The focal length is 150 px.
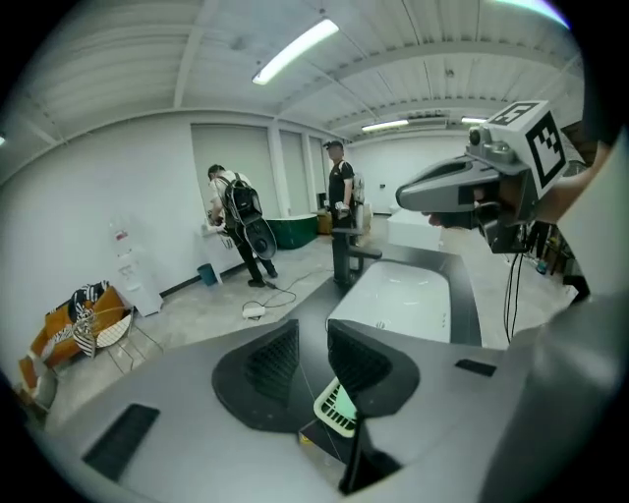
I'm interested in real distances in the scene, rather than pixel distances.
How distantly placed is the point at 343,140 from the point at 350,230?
16.820ft

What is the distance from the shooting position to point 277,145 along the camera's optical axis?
267.1 centimetres

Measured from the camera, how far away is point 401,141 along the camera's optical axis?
3.479 metres

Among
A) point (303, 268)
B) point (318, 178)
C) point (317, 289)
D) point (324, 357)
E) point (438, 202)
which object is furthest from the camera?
point (318, 178)

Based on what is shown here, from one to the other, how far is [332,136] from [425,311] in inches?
194.24

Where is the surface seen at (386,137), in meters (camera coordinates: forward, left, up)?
(3.434, -2.141, 3.279)

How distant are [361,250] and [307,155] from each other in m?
3.682

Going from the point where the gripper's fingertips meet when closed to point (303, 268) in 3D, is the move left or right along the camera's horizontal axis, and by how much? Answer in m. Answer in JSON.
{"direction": "left", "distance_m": 0.154}

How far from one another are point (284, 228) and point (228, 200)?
144.7cm

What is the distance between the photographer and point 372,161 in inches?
167.82

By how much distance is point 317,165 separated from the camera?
3759mm

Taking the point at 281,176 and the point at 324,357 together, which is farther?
the point at 281,176

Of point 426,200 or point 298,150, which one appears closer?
point 426,200

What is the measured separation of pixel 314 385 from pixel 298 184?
370.2cm

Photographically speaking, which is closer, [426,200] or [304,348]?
[426,200]

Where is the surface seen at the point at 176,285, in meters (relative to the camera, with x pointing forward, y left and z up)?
(1.785, 2.118, -0.558)

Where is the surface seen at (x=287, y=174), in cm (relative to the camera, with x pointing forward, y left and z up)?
(312.5, 57.9, 171.0)

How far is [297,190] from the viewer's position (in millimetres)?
3411

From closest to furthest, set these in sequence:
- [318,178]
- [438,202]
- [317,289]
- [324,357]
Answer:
[438,202], [324,357], [317,289], [318,178]

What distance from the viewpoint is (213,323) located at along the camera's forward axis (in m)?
1.263

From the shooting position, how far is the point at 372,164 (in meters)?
4.307

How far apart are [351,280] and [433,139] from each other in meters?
5.179

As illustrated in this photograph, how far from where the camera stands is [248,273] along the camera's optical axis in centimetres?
215.4

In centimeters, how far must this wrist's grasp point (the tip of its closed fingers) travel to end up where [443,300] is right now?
47.4

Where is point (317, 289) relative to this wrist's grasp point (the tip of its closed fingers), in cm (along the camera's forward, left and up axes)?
(37.5, -0.8, -8.0)

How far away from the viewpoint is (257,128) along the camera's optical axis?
7.800 ft

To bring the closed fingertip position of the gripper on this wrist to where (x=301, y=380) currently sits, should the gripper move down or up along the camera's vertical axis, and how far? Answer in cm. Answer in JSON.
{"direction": "down", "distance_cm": 19.8}
